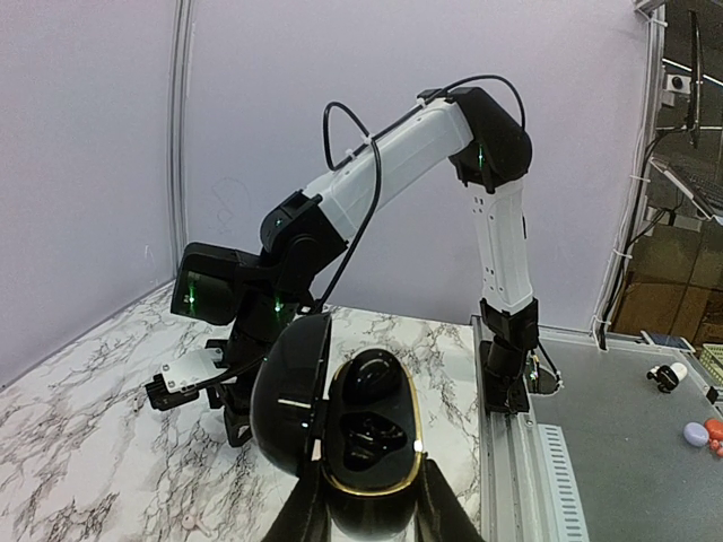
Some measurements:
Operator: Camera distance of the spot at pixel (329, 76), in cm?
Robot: Roughly 69.3 cm from the viewpoint.
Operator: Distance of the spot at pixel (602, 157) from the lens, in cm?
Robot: The depth is 62.6 cm.
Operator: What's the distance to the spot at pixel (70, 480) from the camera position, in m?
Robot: Maybe 0.303 m.
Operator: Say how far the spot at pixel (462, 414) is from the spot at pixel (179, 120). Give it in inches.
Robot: About 33.9 in.
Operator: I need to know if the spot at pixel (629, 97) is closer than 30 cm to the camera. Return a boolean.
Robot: false
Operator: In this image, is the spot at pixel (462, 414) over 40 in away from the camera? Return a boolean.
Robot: false
